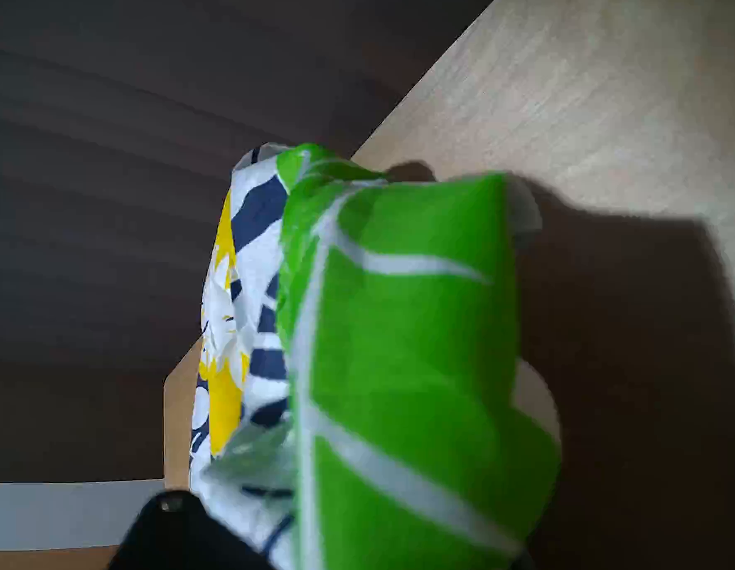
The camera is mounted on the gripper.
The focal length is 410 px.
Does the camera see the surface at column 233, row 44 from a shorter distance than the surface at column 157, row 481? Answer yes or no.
Yes.
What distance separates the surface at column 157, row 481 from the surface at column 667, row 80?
distance from the surface at column 157, row 481 to the surface at column 667, row 80 is roughly 61.0 in
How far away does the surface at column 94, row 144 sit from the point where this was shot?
The camera sees the surface at column 94, row 144 at a depth of 29.8 in.
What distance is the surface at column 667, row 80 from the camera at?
The estimated depth of the surface at column 667, row 80 from the camera is 4.7 in.
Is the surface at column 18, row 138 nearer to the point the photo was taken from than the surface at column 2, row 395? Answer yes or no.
Yes.
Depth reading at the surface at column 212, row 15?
The surface at column 212, row 15 sits 24.2 in from the camera.
